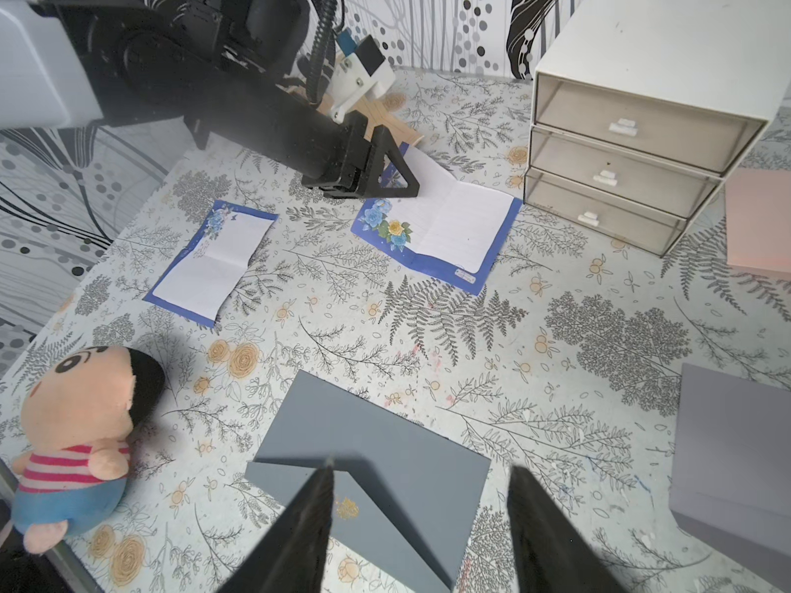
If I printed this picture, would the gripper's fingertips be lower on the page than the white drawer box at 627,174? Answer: Yes.
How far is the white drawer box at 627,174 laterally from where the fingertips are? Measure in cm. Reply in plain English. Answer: It comes to 17.4 cm right.
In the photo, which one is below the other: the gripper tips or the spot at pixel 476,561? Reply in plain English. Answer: In the photo, the spot at pixel 476,561 is below the gripper tips.
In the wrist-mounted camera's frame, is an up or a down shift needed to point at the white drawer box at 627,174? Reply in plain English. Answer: Up.
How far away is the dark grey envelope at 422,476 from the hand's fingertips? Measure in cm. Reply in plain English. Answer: approx 22.9 cm
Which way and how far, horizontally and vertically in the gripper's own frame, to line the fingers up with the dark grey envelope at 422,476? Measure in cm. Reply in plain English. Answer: You'd move 0.1 cm right and 18.2 cm down.
